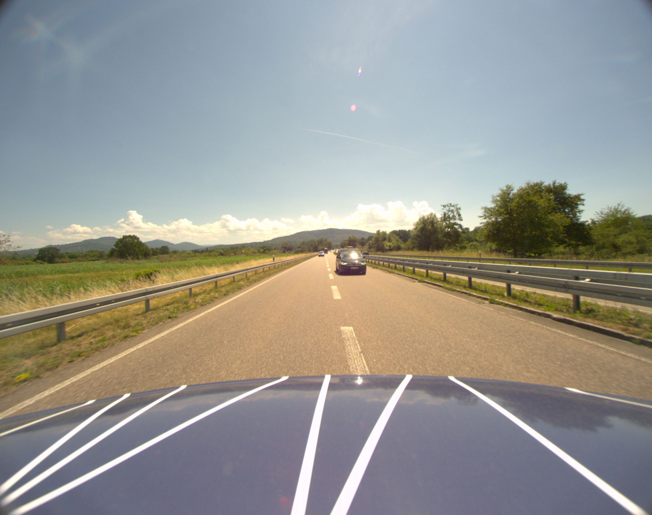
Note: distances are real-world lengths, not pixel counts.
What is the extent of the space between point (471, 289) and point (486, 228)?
3118cm

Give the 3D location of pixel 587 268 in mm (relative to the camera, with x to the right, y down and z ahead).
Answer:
(15751, 697, 14379)

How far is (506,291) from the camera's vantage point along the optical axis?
8.50 metres

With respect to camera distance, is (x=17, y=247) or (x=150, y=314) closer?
(x=150, y=314)

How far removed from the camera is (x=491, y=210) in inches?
1302

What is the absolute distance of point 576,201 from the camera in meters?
37.7

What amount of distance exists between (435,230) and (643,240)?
33.0 meters

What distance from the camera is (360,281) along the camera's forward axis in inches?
507

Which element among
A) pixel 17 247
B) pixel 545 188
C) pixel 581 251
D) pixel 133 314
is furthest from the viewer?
pixel 581 251

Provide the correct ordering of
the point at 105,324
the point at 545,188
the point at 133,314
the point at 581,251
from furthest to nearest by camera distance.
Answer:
1. the point at 581,251
2. the point at 545,188
3. the point at 133,314
4. the point at 105,324

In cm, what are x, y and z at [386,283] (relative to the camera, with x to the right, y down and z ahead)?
(299, 130, 1185)

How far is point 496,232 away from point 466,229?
47.3m

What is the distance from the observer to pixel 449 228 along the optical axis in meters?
74.9

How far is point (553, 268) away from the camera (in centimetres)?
1792

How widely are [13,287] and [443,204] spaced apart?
81.8 metres

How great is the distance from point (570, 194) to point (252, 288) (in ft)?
173

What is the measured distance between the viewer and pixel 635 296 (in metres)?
4.60

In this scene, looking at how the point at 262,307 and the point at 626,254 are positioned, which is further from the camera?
the point at 626,254

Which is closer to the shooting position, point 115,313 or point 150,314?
point 115,313

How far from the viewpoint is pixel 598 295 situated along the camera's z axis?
4.68 m

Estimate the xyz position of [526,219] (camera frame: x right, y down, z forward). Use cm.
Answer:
(2689, -508, 3205)

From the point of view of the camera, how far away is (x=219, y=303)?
8.23 metres

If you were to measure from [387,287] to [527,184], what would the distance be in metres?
31.5
